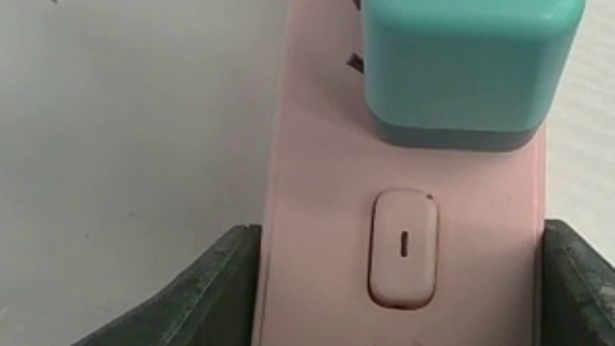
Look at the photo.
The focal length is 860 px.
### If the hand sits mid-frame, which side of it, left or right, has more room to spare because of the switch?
left

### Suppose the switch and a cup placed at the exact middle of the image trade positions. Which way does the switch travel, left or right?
left

